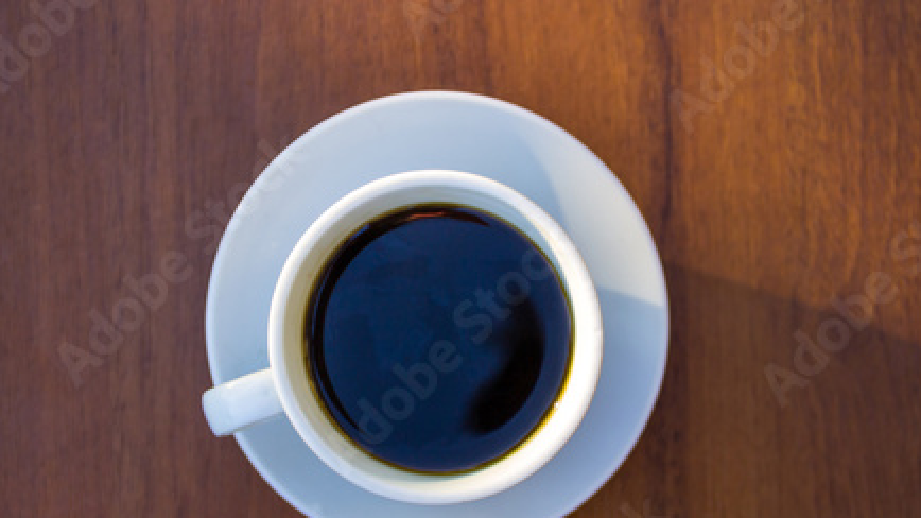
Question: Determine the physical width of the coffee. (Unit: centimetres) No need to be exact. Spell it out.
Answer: Eight centimetres

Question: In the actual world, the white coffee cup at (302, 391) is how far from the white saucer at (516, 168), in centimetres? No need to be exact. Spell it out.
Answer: Nine centimetres

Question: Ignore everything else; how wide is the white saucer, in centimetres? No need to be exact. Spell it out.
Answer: Fourteen centimetres

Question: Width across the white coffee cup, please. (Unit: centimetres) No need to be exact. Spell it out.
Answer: Nine centimetres

